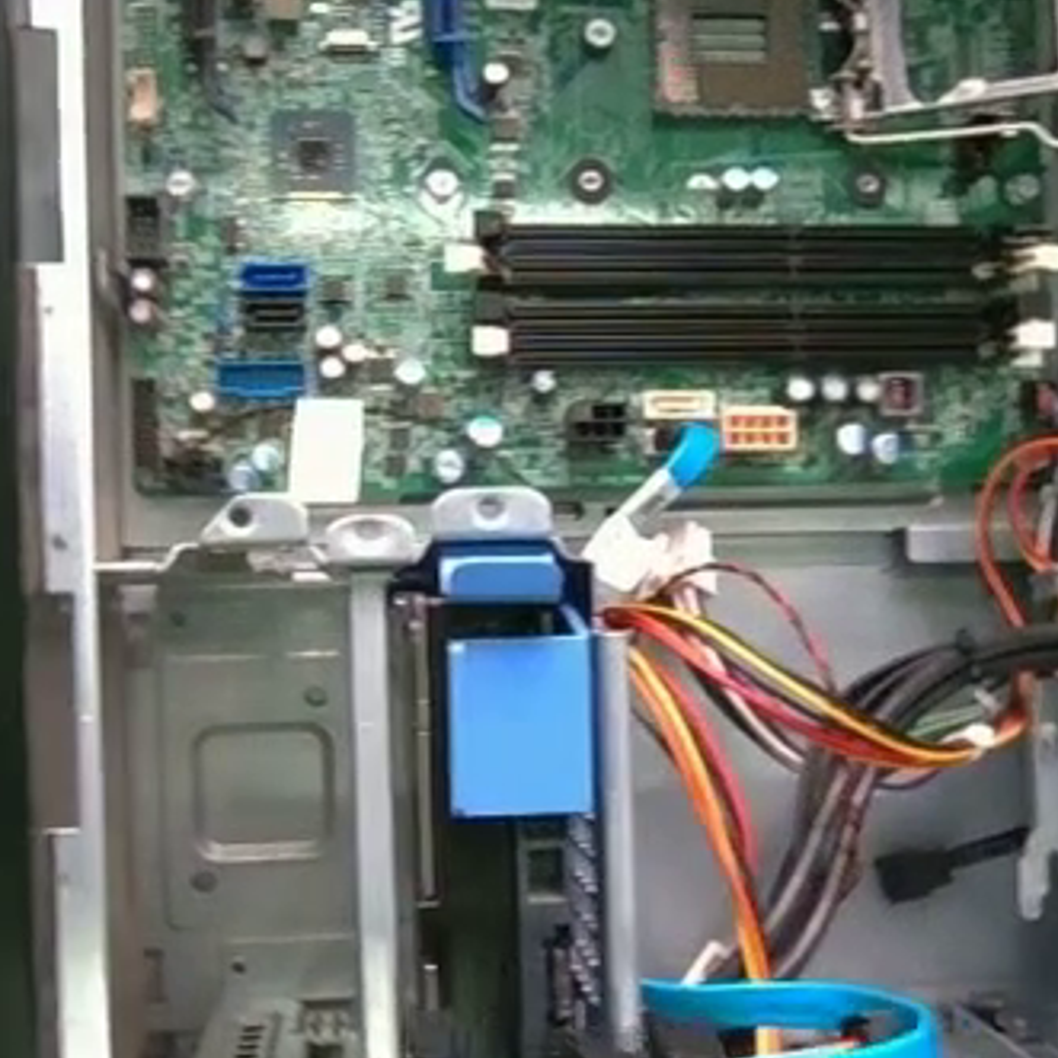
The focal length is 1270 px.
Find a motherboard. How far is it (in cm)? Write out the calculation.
Pixel: (529, 171)
Edge pixels: (126, 151), (1040, 151)
Size in pixels = 1040 - 126 = 914 px
Physical size ≈ 24.5 cm
Depth = focal length · physical size / size in pixels = 1270 · 24.5 / 914 = 34.0 cm
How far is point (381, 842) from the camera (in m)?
0.189
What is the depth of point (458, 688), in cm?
18.6
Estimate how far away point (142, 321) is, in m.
0.314
